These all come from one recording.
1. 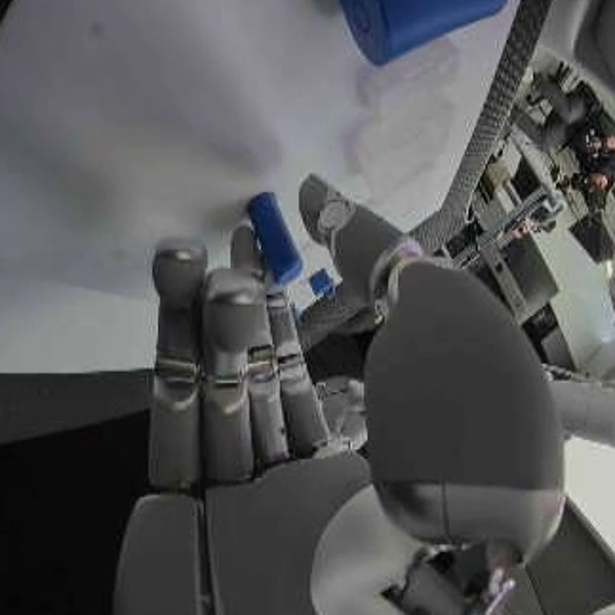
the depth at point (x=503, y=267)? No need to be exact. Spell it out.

Ninety-four centimetres.

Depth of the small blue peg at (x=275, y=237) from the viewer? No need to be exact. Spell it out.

Twelve centimetres.

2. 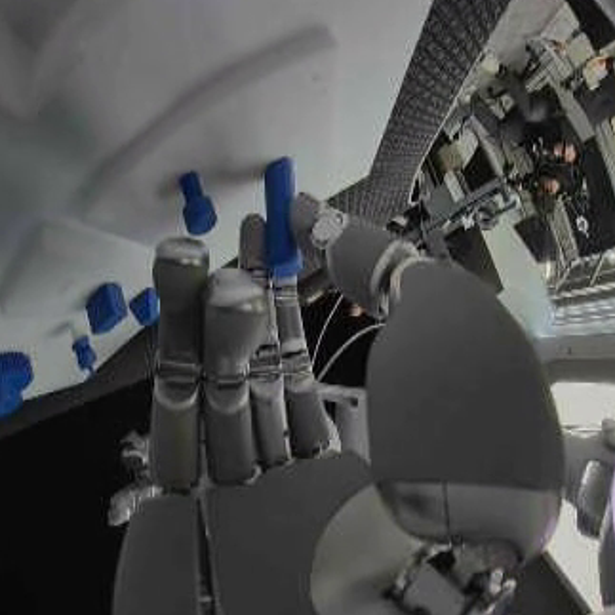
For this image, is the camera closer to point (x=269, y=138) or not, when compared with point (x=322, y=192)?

Yes.

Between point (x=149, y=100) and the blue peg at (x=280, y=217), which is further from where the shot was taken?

The blue peg at (x=280, y=217).

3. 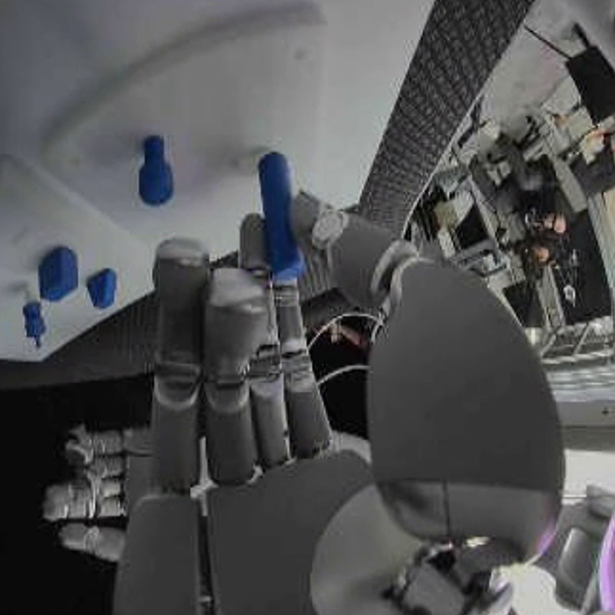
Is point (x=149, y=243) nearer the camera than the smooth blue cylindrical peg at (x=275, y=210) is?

No.

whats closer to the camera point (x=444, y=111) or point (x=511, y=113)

Point (x=444, y=111).

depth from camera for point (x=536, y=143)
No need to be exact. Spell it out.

One hundred sixty-five centimetres.

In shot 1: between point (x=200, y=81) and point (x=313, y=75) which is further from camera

Point (x=313, y=75).

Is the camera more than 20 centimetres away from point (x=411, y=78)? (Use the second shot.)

No.

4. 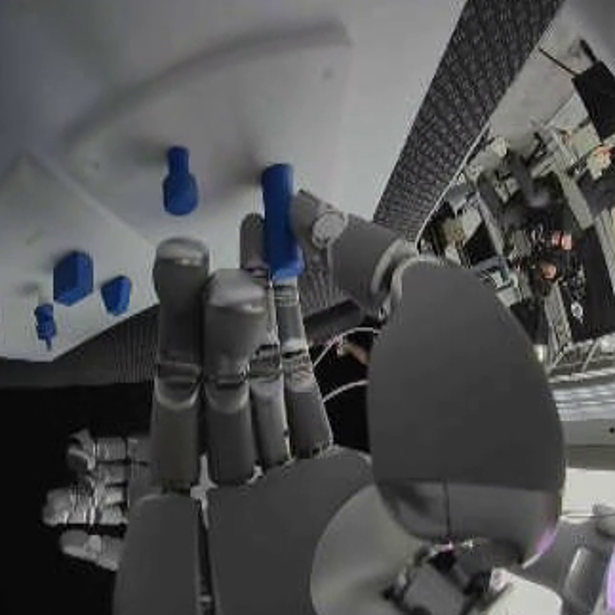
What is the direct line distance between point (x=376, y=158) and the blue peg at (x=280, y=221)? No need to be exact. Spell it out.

Eight centimetres.

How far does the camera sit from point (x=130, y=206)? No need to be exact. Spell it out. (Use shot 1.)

Nine centimetres.

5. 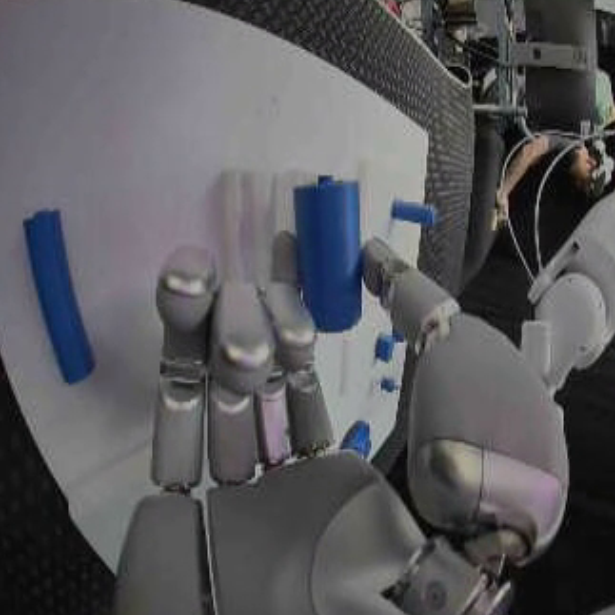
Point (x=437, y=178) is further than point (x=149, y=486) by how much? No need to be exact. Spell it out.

Twenty-one centimetres.

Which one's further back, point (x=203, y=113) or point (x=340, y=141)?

Point (x=340, y=141).

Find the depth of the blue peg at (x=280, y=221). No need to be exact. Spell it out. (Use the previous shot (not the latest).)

Eleven centimetres.

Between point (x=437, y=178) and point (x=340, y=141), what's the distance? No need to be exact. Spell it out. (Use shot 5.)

Twenty-four centimetres.

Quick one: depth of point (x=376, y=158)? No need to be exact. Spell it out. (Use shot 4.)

Fifteen centimetres.

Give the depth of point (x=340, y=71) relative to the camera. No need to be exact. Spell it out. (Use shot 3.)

Nine centimetres.

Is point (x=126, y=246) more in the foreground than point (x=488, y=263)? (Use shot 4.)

Yes.

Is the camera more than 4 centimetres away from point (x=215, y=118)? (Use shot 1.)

Yes.

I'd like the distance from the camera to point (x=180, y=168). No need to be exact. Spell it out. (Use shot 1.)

Nine centimetres.

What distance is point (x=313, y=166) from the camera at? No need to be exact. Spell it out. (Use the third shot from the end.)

Fifteen centimetres.

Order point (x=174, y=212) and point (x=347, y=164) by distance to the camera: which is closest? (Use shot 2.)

Point (x=174, y=212).

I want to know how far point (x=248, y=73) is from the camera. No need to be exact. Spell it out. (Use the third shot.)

Eight centimetres.

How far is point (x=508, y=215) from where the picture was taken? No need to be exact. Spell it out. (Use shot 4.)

One hundred eighty-three centimetres.

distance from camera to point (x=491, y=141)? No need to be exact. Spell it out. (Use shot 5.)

Ninety-one centimetres.

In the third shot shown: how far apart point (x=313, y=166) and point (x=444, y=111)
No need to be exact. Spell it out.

Ten centimetres.

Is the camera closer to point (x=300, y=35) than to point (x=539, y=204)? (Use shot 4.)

Yes.

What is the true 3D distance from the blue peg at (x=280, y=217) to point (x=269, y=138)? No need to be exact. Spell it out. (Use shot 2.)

Three centimetres.

